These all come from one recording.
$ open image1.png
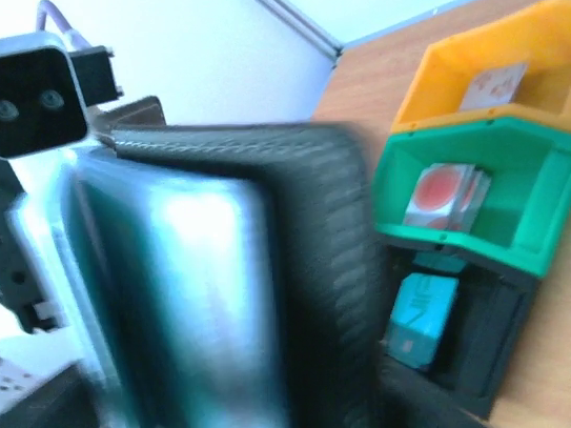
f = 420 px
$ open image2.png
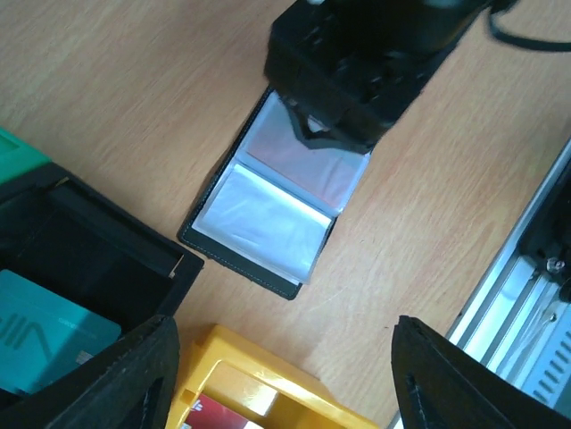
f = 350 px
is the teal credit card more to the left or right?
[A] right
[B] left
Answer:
B
